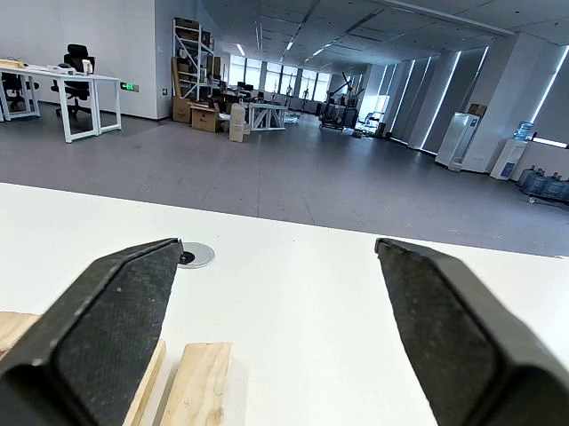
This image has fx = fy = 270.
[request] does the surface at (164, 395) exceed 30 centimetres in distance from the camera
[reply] No
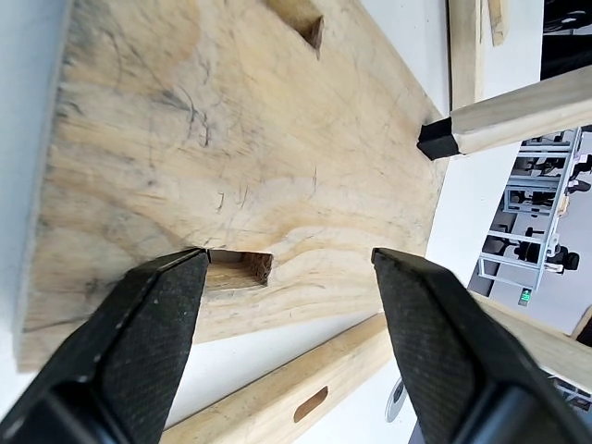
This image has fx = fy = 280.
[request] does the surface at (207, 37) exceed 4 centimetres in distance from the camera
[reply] Yes
